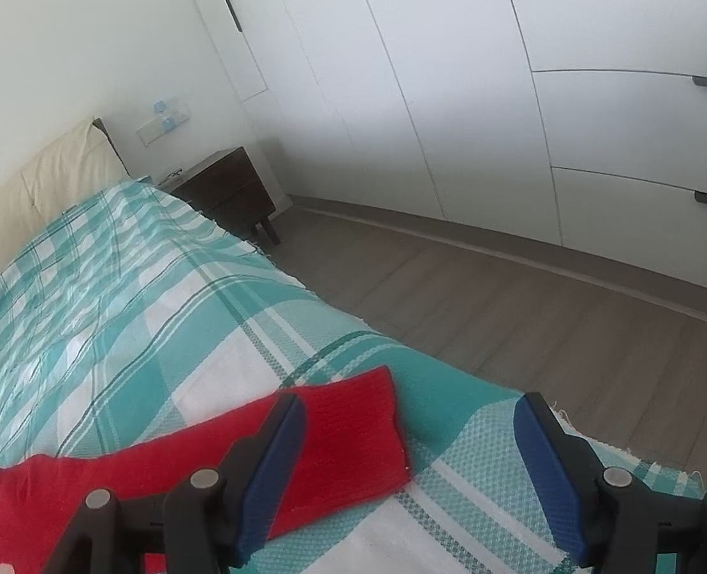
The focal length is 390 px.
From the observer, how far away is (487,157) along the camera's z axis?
862 mm

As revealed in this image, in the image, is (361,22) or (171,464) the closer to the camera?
(171,464)

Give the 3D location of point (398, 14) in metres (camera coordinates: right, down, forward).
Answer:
(0.082, -0.649, 0.766)

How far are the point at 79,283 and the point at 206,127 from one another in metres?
1.14

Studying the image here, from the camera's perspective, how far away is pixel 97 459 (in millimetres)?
253

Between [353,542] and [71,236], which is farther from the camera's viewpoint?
[71,236]

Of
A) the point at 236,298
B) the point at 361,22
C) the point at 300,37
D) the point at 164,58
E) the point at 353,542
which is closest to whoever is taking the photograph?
the point at 353,542

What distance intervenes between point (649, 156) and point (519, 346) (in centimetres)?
48.0

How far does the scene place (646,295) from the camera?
27.56 inches

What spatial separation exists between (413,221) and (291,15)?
0.83 metres

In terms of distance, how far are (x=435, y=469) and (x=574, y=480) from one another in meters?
0.10

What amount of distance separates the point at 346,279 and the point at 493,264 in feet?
1.56

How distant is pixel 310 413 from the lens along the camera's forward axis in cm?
19.9

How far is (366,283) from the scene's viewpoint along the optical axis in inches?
47.91

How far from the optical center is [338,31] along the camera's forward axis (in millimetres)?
953

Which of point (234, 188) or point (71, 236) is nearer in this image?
point (71, 236)

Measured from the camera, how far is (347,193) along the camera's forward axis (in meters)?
1.52

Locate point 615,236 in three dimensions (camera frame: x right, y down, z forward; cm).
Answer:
(55.0, -11.4, 69.4)

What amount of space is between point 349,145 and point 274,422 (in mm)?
1306

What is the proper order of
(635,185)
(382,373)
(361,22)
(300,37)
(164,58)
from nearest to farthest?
(382,373), (635,185), (361,22), (300,37), (164,58)

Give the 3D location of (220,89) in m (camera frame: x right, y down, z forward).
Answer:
(-0.690, -0.978, 1.711)

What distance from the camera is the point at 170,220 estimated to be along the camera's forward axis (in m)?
0.89

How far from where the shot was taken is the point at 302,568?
146 mm
